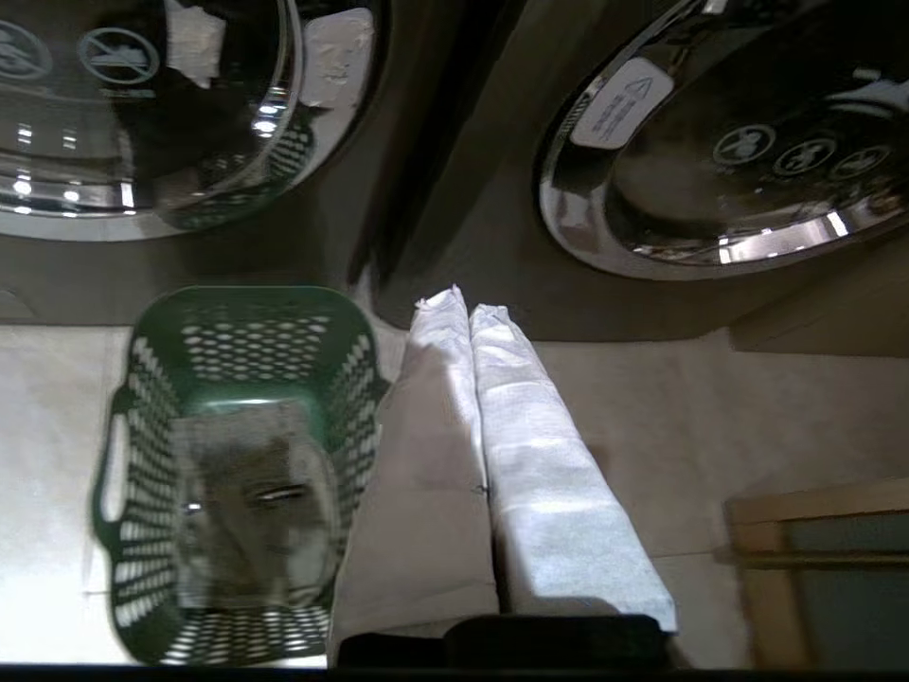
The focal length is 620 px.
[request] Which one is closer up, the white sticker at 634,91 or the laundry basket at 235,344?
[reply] Of the white sticker at 634,91 and the laundry basket at 235,344, the camera is closer to the white sticker.
